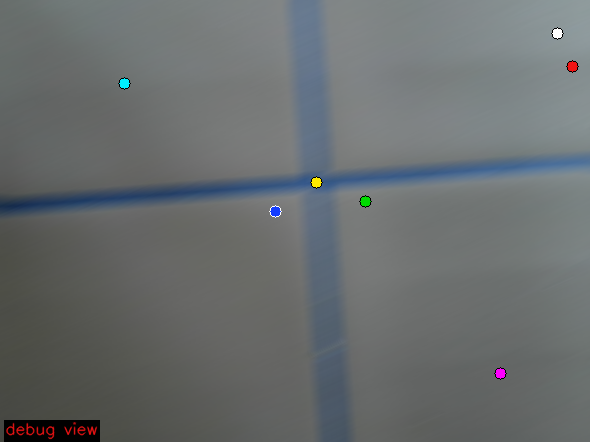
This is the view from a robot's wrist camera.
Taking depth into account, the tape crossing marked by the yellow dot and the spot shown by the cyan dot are 0.165 metres apart.
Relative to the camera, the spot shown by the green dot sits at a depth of 0.354 metres.
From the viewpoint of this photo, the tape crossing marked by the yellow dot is 0.352 metres away.
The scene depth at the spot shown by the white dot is 0.351 metres.
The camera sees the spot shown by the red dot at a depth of 0.353 metres.
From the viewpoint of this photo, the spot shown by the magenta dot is 0.368 metres away.
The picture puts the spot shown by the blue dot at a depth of 0.352 metres.
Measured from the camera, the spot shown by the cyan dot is 0.342 metres away.
